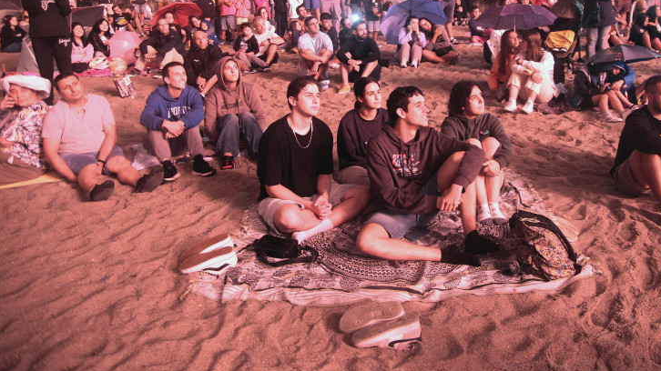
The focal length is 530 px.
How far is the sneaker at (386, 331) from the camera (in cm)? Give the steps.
Edge pixels: (352, 344), (420, 324)
Real size across the view ≈ 38.2 cm
Apparent size = √((420 − 352)² + (344 − 324)²) = 71 px
Distance from the camera = focal length × real size ÷ apparent size = 530 × 38.2 ÷ 71 = 285.2 cm
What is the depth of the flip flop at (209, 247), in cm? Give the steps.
Edge pixels: (179, 258), (231, 240)
Real size across the view ≈ 38.7 cm
Apparent size = √((231 − 179)² + (258 − 240)²) = 55 px
Distance from the camera = focal length × real size ÷ apparent size = 530 × 38.7 ÷ 55 = 372.9 cm
